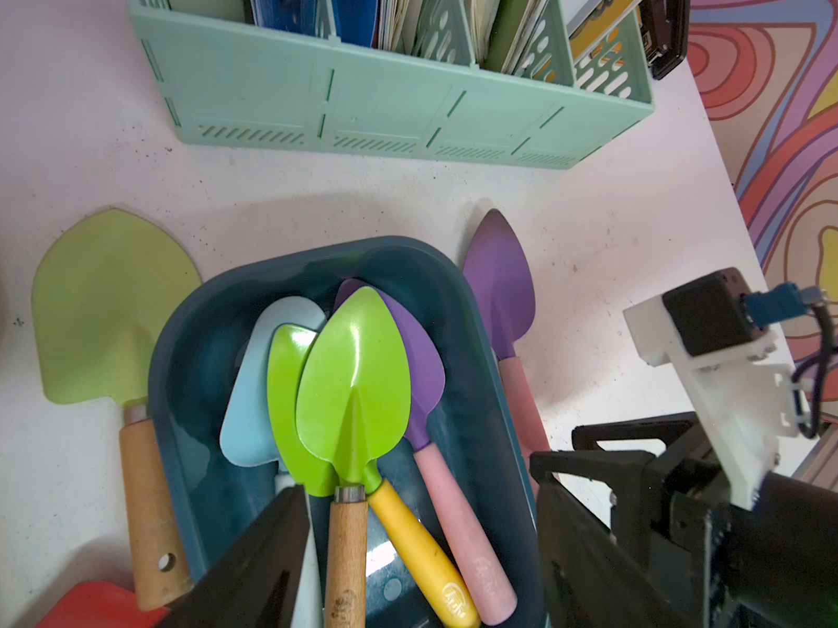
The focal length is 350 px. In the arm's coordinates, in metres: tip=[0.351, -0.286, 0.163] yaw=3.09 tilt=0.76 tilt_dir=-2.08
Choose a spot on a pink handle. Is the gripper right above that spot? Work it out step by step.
Pink handle: pixel (520, 396)
Spot straight below the gripper: (333, 437)
Gap right in the image ≈ 0.143 m
Gap up in the image ≈ 0.021 m
Image right, in the arm's axes = (cos(yaw), sin(yaw)) = (cos(3.09), sin(3.09)) = (-0.999, 0.052)
Image up, in the arm's axes = (-sin(yaw), cos(yaw)) = (-0.052, -0.999)
Move = gap right × image right + gap up × image up = 0.143 × (-0.999, 0.052) + 0.021 × (-0.052, -0.999) = (-0.144, -0.014) m
Target = tip + move = (0.351, -0.286) + (-0.144, -0.014) = (0.207, -0.300) m
Distance to move = √((-0.144)² + (-0.014)²) = 0.145 m
Lined up (within 0.02 m)? 0.145 ≥ 0.02, so no
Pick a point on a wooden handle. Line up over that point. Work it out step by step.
Wooden handle: pixel (348, 553)
Spot straight below the gripper: (333, 437)
Gap right in the image ≈ 0.007 m
Gap up in the image ≈ -0.057 m
Image right, in the arm's axes = (cos(yaw), sin(yaw)) = (cos(3.09), sin(3.09)) = (-0.999, 0.052)
Image up, in the arm's axes = (-sin(yaw), cos(yaw)) = (-0.052, -0.999)
Move = gap right × image right + gap up × image up = 0.007 × (-0.999, 0.052) + (-0.057) × (-0.052, -0.999) = (-0.004, 0.057) m
Target = tip + move = (0.351, -0.286) + (-0.004, 0.057) = (0.347, -0.229) m
Distance to move = √((-0.004)² + 0.057²) = 0.057 m
Lined up to begin with (within 0.02 m)? 0.057 ≥ 0.02, so no
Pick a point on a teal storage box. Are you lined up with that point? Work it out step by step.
Teal storage box: pixel (296, 261)
Spot straight below the gripper: (333, 437)
Gap right in the image ≈ -0.032 m
Gap up in the image ≈ 0.087 m
Image right, in the arm's axes = (cos(yaw), sin(yaw)) = (cos(3.09), sin(3.09)) = (-0.999, 0.052)
Image up, in the arm's axes = (-sin(yaw), cos(yaw)) = (-0.052, -0.999)
Move = gap right × image right + gap up × image up = -0.032 × (-0.999, 0.052) + 0.087 × (-0.052, -0.999) = (0.027, -0.089) m
Target = tip + move = (0.351, -0.286) + (0.027, -0.089) = (0.378, -0.375) m
Distance to move = √(0.027² + (-0.089)²) = 0.093 m
Lined up (within 0.02 m)? 0.093 ≥ 0.02, so no
